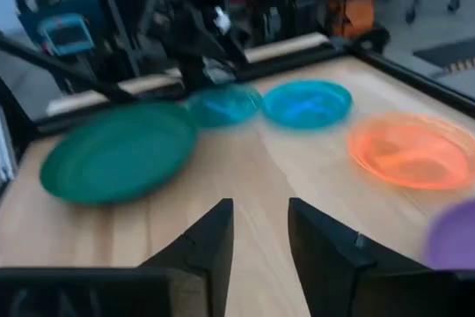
From the wrist cam's point of view, where is the purple plate at [470, 237] relative to the gripper's aim, horizontally and vertically? Answer: right 21.7 centimetres, down 10.9 centimetres
Say how far the tool tip is from the translucent round cyan-blue plastic plate at [307, 104]. Answer: 44.2 centimetres
What depth does the camera see the purple plate at [470, 237] at? Answer: 27.2 centimetres
